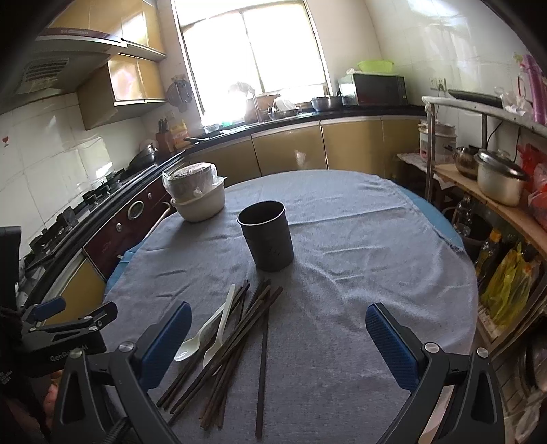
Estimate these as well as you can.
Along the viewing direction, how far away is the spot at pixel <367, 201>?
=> Approximately 0.494 m
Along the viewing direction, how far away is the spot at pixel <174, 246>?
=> Approximately 0.526 m
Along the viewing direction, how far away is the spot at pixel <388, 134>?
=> Approximately 1.113 m
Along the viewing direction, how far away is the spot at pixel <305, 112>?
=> Approximately 1.340 m
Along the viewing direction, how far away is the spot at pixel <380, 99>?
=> Approximately 1.117 m
